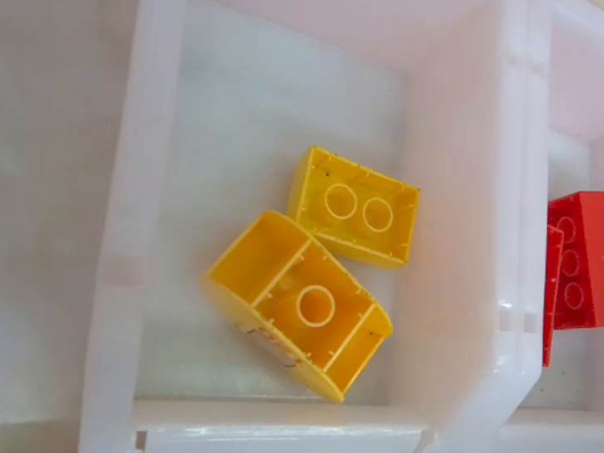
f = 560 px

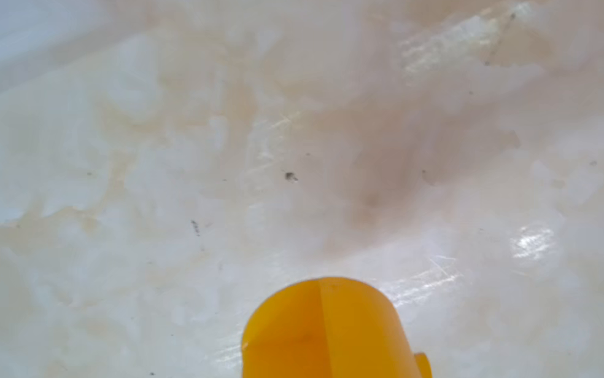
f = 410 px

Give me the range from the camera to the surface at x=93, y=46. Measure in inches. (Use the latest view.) 6.5 inches
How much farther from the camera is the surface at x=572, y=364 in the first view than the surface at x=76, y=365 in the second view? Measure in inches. 2.6 inches
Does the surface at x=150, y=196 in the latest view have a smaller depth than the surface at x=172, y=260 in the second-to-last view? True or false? true
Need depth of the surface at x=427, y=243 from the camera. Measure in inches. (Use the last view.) 6.3 inches
